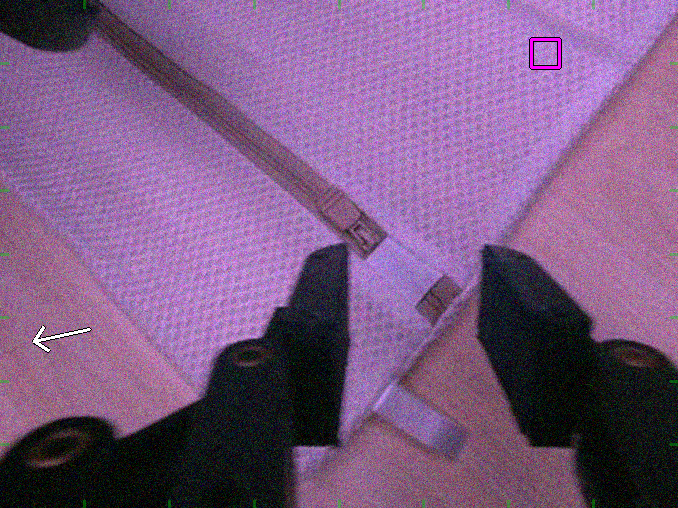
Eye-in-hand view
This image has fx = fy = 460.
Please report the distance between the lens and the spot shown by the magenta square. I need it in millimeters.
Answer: About 174 mm.
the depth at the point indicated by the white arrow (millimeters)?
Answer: Its depth is about 184 mm.
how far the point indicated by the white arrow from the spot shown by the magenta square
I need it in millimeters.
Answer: approx 226 mm
